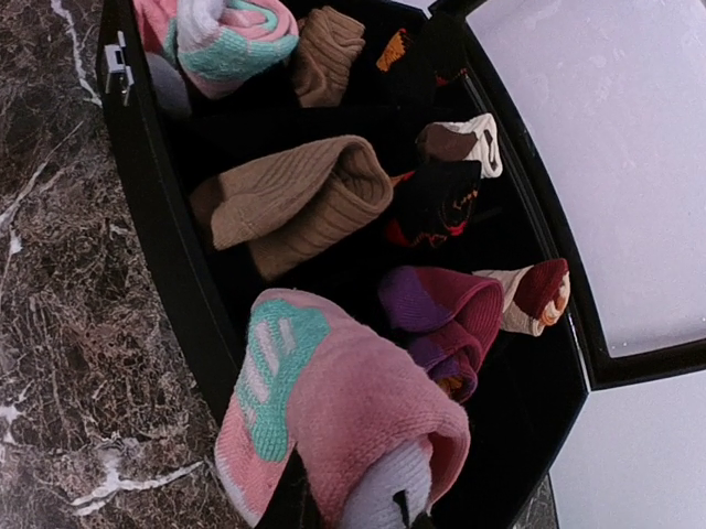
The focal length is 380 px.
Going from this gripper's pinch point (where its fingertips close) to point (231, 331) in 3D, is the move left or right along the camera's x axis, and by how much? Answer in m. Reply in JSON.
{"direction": "left", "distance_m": 0.036}

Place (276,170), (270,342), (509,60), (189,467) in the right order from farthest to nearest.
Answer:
(509,60), (276,170), (270,342), (189,467)

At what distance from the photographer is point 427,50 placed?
0.221 meters

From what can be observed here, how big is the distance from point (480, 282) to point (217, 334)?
0.130 metres

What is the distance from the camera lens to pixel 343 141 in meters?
0.139

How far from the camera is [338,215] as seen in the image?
149 millimetres

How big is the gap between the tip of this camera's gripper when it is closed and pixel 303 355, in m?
0.030

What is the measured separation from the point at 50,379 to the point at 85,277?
0.052 metres

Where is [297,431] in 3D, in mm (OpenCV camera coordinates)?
(-11, 39, 82)

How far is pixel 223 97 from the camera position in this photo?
0.191 m

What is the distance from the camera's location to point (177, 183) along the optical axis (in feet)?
0.382

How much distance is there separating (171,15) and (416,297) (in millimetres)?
187

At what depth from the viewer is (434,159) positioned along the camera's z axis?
217 mm

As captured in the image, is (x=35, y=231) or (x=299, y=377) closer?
(x=299, y=377)

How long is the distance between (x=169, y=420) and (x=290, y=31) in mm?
187

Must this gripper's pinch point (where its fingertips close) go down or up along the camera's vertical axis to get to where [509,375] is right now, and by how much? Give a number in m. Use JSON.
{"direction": "down", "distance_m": 0.021}

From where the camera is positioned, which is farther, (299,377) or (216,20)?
(216,20)

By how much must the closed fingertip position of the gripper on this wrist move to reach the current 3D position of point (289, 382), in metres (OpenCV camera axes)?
(-0.014, -0.021, 0.000)

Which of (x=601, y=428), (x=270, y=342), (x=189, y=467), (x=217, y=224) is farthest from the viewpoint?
(x=601, y=428)

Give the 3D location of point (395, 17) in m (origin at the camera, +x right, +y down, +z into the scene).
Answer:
(0.040, -0.188, 0.243)

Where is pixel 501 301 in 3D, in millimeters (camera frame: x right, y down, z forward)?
(87, 20, 195)

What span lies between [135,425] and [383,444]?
0.140 m

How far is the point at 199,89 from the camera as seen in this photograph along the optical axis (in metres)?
0.177

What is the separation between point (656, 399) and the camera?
0.795ft

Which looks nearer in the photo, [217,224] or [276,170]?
[217,224]

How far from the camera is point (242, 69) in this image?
0.140 meters

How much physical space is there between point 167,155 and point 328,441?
103 millimetres
